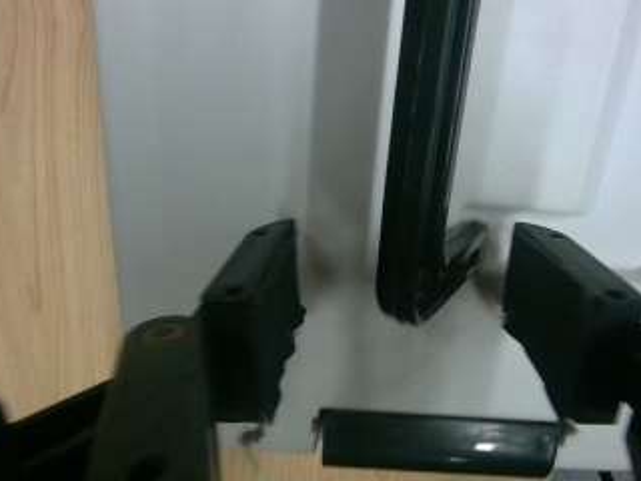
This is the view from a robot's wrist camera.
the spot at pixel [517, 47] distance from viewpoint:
10 cm
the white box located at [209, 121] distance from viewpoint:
11 cm
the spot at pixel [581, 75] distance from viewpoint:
10 cm
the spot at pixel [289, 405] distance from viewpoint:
13 cm
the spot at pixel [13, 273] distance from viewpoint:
28 cm
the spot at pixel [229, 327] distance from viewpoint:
7 cm
